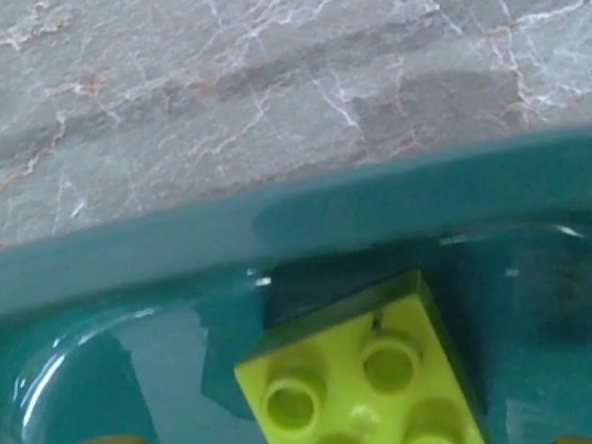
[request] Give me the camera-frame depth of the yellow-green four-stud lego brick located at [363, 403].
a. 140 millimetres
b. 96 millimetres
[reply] b. 96 millimetres
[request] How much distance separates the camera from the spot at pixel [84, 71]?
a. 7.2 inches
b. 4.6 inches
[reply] b. 4.6 inches
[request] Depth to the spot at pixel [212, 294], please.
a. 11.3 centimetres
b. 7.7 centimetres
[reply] a. 11.3 centimetres
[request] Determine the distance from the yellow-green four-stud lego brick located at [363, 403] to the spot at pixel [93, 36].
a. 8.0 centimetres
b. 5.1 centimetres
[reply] a. 8.0 centimetres
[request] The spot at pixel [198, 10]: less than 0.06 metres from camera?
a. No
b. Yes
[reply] a. No
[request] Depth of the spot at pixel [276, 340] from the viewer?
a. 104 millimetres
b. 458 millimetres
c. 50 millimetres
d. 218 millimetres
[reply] a. 104 millimetres
